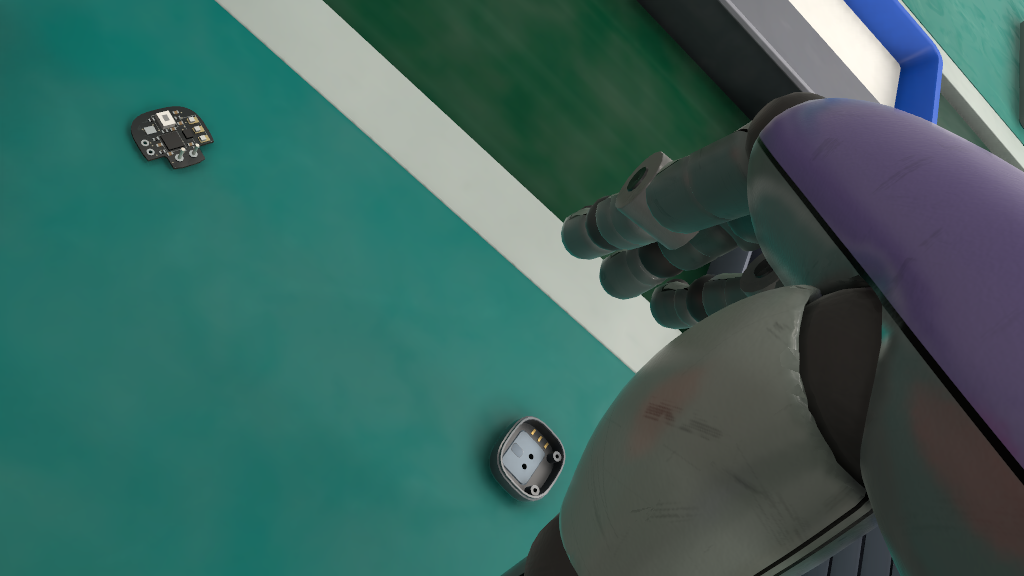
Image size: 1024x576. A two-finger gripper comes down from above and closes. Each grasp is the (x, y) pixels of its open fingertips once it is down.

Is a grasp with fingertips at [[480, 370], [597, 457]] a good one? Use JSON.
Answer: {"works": false, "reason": "slips"}

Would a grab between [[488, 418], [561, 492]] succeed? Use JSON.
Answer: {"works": true}

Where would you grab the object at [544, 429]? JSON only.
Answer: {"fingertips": [[478, 415], [564, 503]]}

